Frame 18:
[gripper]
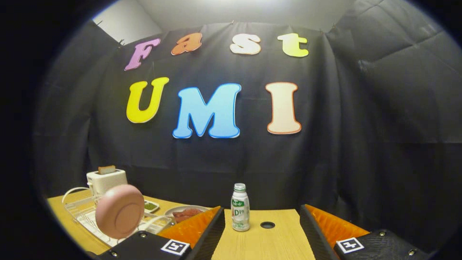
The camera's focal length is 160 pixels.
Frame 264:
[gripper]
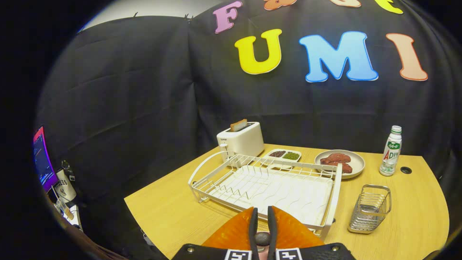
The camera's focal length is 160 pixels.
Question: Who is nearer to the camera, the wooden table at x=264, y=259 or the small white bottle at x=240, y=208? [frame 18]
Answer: the wooden table

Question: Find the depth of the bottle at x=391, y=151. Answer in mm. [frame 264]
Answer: 294 mm

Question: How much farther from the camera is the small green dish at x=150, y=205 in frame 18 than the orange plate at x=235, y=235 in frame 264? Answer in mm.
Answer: 486 mm

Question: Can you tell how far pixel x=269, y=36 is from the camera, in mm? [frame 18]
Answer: 812 mm

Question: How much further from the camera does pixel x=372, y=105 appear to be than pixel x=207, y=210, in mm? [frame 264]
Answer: 63 mm

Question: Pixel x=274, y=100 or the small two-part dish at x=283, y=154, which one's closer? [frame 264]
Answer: the small two-part dish at x=283, y=154

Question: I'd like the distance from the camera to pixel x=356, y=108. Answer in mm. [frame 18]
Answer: 541 mm

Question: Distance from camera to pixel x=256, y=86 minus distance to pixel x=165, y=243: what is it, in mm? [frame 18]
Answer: 676 mm

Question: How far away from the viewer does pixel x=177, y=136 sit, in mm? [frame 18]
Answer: 743 mm

